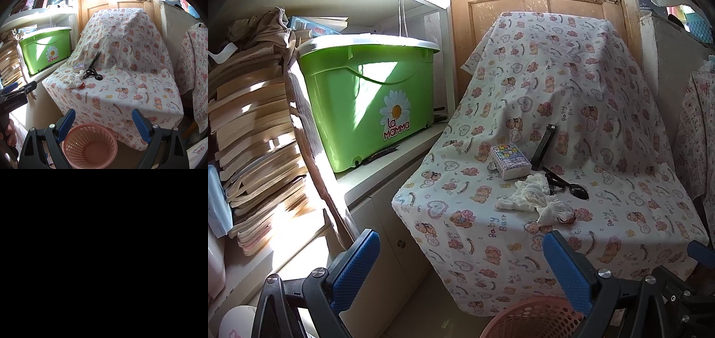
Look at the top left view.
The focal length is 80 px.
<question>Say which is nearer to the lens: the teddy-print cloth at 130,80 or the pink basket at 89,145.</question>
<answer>teddy-print cloth</answer>
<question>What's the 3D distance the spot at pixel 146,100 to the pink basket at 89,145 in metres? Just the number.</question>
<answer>0.486</answer>
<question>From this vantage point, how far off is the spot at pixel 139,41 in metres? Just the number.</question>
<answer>0.312</answer>
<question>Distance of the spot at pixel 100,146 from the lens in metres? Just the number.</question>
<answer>0.424</answer>
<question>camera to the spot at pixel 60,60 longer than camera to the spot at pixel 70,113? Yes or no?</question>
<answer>Yes.</answer>
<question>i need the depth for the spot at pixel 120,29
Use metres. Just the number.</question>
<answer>0.328</answer>
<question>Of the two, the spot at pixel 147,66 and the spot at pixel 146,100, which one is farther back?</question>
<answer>spot at pixel 147,66</answer>
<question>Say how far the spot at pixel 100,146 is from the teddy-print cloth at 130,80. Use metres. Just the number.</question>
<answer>0.461</answer>
